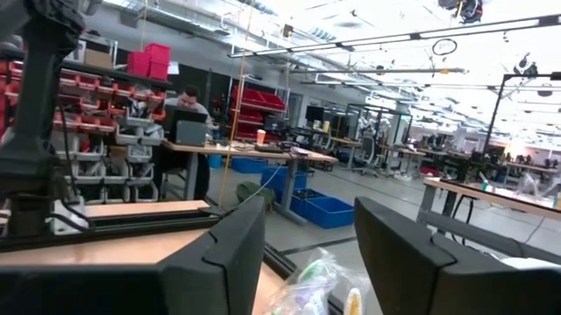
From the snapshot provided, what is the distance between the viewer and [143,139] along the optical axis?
1.948 metres

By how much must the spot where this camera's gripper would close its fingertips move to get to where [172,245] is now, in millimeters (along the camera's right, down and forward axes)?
(-228, 154, 450)

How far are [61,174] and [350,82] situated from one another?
545.4 cm

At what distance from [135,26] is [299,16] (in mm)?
2593

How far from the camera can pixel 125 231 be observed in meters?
0.553

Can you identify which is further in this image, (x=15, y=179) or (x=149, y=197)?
(x=149, y=197)

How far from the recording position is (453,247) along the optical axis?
0.065 m

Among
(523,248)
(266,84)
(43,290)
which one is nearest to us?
(43,290)

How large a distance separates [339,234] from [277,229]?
658 millimetres

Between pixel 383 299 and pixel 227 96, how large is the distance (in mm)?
4727

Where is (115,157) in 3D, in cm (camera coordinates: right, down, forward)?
(-115.3, -0.4, 194.2)

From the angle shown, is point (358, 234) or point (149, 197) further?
point (149, 197)

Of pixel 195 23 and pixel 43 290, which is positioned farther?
pixel 195 23

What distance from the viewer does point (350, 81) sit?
17.920ft

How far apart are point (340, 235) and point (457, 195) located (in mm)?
1164

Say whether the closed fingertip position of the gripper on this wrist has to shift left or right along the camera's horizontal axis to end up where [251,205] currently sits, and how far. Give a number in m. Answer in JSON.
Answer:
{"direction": "left", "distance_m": 0.021}

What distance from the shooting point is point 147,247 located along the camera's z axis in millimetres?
536

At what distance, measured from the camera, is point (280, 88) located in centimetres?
538.6

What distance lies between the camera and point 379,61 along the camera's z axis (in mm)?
5114

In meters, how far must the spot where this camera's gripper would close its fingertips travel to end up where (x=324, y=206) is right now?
3.289

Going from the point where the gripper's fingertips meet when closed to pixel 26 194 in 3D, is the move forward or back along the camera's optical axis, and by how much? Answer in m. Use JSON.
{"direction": "forward", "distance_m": 0.348}

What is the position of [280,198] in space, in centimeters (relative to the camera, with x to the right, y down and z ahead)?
(-2.1, 47.0, 335.2)

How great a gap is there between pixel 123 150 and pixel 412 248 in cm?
219.2

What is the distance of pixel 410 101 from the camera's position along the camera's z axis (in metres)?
5.360

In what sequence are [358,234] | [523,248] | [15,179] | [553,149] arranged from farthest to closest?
[553,149] → [523,248] → [15,179] → [358,234]

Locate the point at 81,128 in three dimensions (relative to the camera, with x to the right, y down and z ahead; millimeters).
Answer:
(-1266, -193, 1771)

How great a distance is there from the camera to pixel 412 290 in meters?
0.067
